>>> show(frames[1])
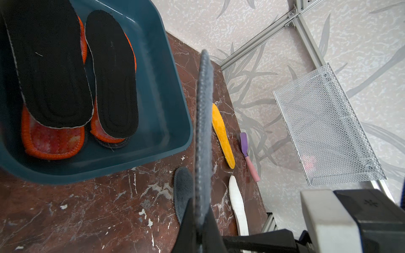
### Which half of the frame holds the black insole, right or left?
left

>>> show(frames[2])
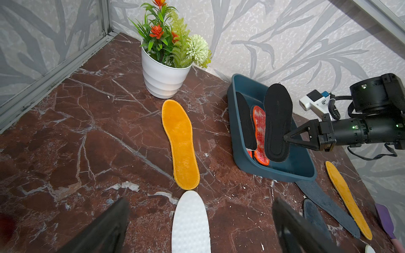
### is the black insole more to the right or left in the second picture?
right

